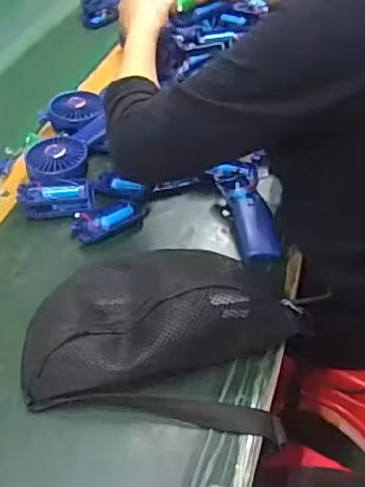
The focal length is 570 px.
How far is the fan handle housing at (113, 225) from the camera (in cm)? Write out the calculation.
Edge pixels: (70, 234), (149, 208)
Physical size ≈ 10.7 cm
Size in pixels = √((149 − 70)² + (234 − 208)²) = 83 px
Distance from the camera = focal length × physical size / size in pixels = 570 × 10.7 / 83 = 73.5 cm
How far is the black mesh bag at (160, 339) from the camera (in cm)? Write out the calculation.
Edge pixels: (44, 302), (296, 334)
Physical size ≈ 25.4 cm
Size in pixels = √((296 − 44)² + (334 − 302)²) = 254 px
Distance from the camera = focal length × physical size / size in pixels = 570 × 25.4 / 254 = 57.0 cm
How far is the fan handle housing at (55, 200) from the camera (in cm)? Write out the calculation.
Edge pixels: (17, 201), (94, 199)
Physical size ≈ 10.3 cm
Size in pixels = √((94 − 17)² + (201 − 199)²) = 77 px
Distance from the camera = focal length × physical size / size in pixels = 570 × 10.3 / 77 = 76.2 cm
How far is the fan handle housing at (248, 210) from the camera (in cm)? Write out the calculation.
Edge pixels: (229, 162), (260, 262)
Physical size ≈ 13.4 cm
Size in pixels = √((260 − 229)² + (262 − 162)²) = 105 px
Distance from the camera = focal length × physical size / size in pixels = 570 × 13.4 / 105 = 72.7 cm
